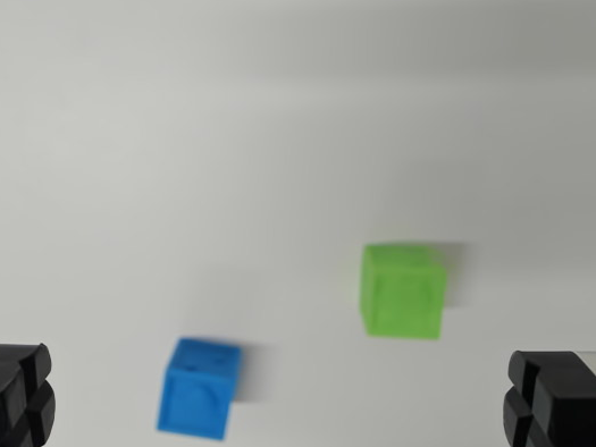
Along the camera's viewing axis, the white tabletop @ (260, 108) is 44 cm out.
The vector from the spot at (477, 94) to the green cube @ (403, 289) has a length of 16 cm.
The green cube @ (403, 289) lies at roughly 43 cm from the camera.
The depth at the blue cube @ (199, 387) is 45 cm.
